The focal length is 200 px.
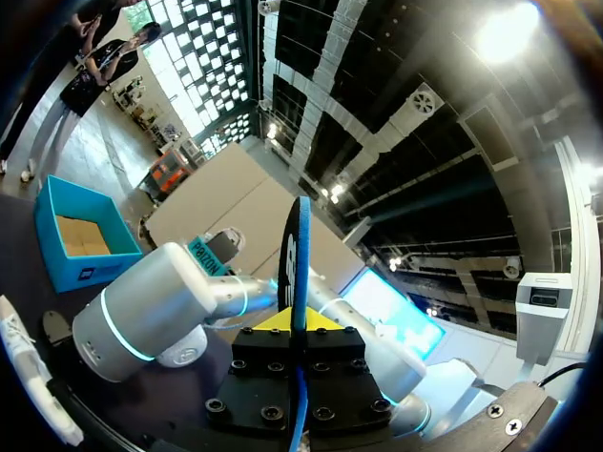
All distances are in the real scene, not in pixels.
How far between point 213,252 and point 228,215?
0.734 m

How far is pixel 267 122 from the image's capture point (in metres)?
7.902

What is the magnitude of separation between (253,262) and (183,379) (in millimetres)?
1742

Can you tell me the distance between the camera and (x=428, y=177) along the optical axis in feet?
14.886

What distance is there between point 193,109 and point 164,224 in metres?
6.026

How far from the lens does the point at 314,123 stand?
6170 millimetres

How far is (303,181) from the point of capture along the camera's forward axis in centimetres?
854.6

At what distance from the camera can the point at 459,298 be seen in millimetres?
5968

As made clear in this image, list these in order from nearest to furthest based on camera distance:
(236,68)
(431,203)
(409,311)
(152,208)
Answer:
(409,311) → (152,208) → (431,203) → (236,68)

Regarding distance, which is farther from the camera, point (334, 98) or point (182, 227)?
point (334, 98)

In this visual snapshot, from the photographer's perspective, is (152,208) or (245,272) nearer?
(245,272)

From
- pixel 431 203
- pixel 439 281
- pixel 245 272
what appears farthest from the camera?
pixel 439 281

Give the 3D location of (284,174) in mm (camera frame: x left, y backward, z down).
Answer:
(713, -8438, -2184)

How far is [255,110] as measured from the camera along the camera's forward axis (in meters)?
7.701

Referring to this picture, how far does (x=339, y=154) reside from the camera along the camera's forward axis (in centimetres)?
657.2

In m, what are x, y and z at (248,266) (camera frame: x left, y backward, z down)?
(0.582, -2.137, 0.444)

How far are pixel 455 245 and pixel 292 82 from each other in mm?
7276

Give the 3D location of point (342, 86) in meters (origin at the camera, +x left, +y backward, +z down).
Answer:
(-1.105, -4.496, -3.841)

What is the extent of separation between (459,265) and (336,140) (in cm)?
599.1

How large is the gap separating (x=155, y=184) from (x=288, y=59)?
518.7 centimetres

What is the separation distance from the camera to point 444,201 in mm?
4175

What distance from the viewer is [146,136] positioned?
16.359 ft

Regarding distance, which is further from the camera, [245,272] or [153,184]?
[153,184]
